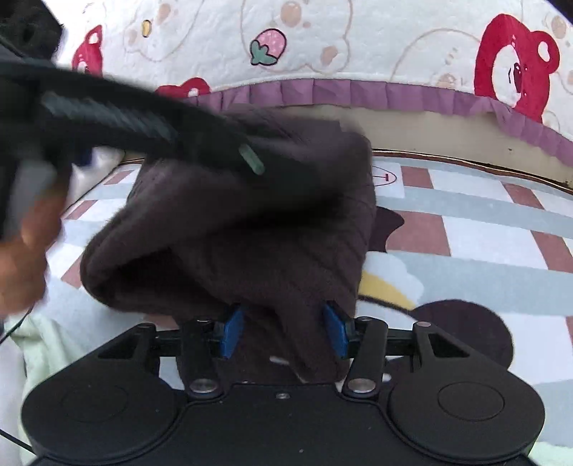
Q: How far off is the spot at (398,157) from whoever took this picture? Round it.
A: Approximately 15 inches.
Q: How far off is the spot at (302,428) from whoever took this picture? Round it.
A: Approximately 2 inches.
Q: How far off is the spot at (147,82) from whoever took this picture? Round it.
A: Approximately 17 inches.
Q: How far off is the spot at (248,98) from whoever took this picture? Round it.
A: Approximately 16 inches.
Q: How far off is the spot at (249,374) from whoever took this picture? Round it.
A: Approximately 6 inches.
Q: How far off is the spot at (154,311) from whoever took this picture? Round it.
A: Approximately 8 inches.
